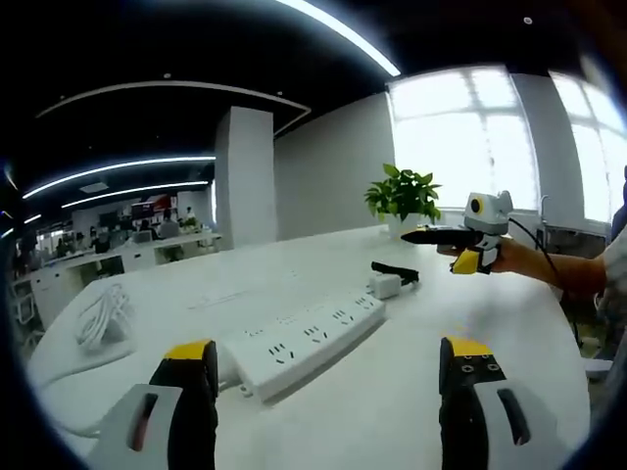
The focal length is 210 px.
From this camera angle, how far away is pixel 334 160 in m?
2.757

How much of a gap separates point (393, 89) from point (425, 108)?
20.82 inches

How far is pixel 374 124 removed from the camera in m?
2.248

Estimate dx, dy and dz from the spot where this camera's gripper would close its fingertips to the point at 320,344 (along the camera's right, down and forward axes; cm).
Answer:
(0.1, 4.7, 6.5)

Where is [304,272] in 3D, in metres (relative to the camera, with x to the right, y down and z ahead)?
(-0.046, 0.066, 0.512)

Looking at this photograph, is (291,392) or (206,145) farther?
(206,145)

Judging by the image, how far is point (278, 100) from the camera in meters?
2.357

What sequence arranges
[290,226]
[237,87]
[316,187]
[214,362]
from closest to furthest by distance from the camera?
[214,362] < [237,87] < [316,187] < [290,226]

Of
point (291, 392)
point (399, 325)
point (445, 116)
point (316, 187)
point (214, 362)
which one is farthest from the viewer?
point (316, 187)

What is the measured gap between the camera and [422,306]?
283 mm

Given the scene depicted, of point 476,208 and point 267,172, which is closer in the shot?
point 476,208

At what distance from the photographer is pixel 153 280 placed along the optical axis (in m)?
0.472

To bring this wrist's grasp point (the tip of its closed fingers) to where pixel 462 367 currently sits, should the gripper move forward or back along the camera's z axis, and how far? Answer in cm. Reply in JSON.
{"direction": "back", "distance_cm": 6.1}

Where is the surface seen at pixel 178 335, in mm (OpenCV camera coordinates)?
(-207, 128, 226)

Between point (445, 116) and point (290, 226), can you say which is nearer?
point (445, 116)

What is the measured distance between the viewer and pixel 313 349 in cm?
18.2

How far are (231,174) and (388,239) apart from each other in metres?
2.229

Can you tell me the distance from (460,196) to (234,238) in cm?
268.1

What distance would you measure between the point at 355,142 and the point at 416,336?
8.967 feet

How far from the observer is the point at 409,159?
2098 millimetres

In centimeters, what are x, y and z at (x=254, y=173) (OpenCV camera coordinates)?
(-93.0, -98.0, 258.5)

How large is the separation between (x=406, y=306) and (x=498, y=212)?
0.215 m

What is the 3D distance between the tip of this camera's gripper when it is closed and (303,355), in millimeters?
71

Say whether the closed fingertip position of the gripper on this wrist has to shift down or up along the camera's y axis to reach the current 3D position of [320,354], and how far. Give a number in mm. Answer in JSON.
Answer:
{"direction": "down", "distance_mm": 55}

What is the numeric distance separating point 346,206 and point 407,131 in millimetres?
1279

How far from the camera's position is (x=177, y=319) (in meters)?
0.269

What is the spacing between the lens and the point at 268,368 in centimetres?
15.1
